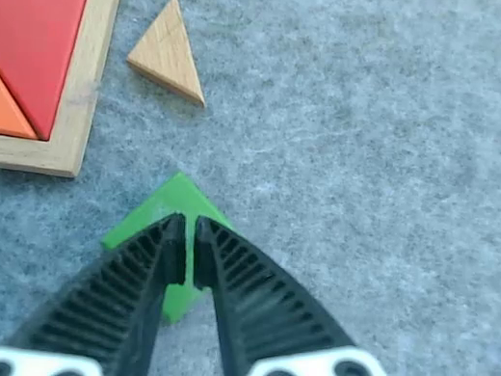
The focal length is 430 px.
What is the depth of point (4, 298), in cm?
14.0
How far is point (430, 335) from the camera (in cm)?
14.5
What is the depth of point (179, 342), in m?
0.139
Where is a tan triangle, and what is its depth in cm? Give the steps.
Position in the image: (168, 53)
Edges: (130, 65), (190, 50)
Size in the image = √((190 - 130)² + (65 - 50)²) = 62 px
True size ≈ 2.3 cm
Depth = focal length · true size / size in the image = 430 · 2.3 / 62 = 16.0 cm
